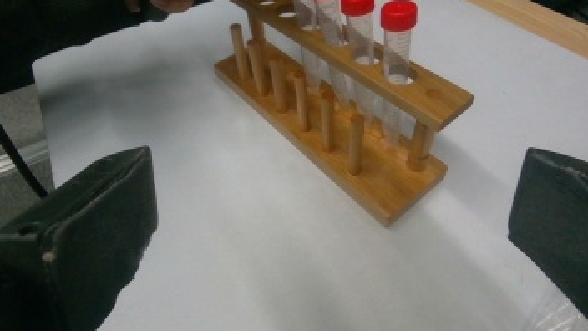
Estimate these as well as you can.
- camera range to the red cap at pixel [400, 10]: 20.6 centimeters
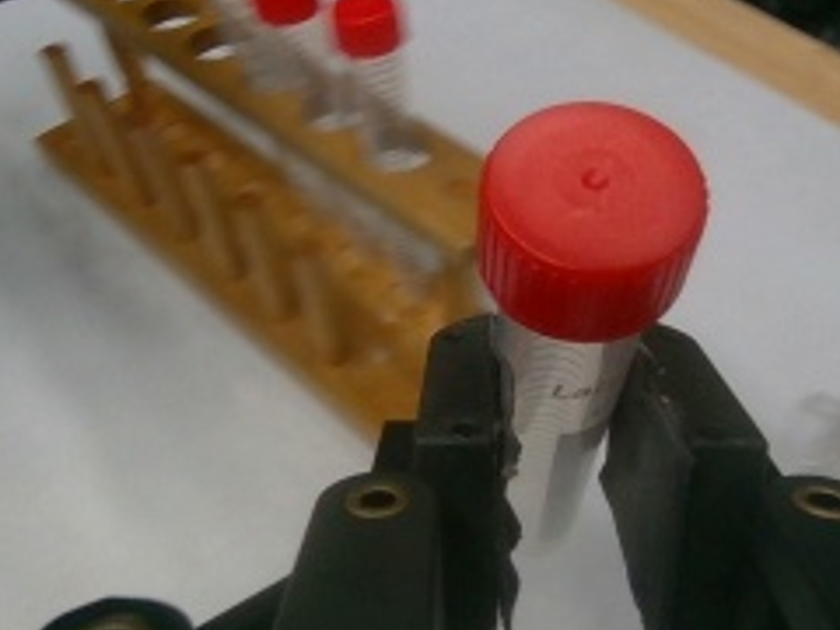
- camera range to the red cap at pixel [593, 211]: 5.5 centimeters
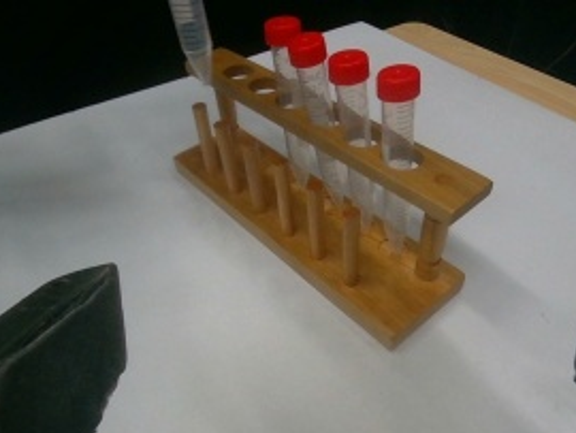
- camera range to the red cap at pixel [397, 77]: 21.6 centimeters
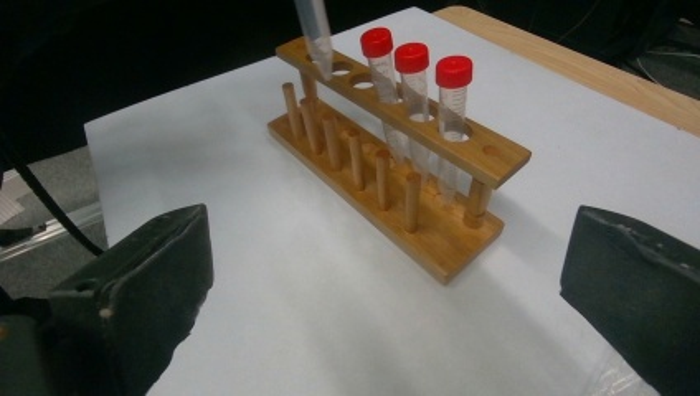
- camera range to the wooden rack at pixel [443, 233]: 26.7 centimeters
